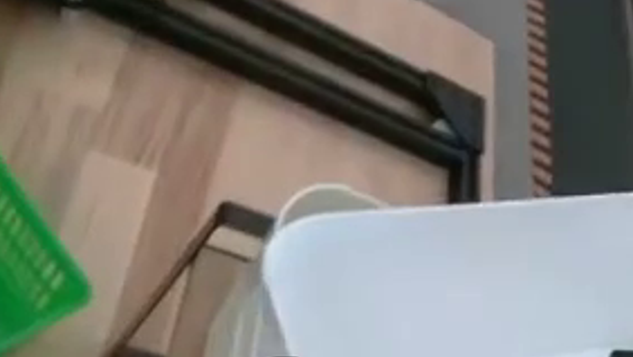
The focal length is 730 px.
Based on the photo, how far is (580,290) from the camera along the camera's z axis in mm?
266

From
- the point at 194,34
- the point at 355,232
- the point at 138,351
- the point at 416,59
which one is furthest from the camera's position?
the point at 416,59

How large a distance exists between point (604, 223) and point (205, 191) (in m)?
0.31

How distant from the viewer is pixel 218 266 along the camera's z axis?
304 mm

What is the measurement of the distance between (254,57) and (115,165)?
0.14 metres

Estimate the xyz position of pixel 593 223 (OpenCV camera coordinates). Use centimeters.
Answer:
(9.8, 1.6, 25.0)

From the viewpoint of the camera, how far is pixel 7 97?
46.9 cm

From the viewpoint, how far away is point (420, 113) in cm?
62.0

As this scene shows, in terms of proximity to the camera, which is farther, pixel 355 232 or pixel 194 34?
pixel 194 34

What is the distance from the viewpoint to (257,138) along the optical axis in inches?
21.48

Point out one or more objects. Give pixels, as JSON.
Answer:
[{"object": "tilted basket", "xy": [555, 304]}]

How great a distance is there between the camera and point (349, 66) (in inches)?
23.78

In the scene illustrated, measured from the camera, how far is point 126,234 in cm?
46.1

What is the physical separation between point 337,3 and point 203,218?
0.842ft

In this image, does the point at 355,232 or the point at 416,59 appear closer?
the point at 355,232

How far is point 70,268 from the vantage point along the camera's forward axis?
1.226ft

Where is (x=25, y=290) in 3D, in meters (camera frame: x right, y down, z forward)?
(-0.156, 0.061, 0.401)

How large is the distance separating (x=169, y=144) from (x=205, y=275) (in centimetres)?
21.5
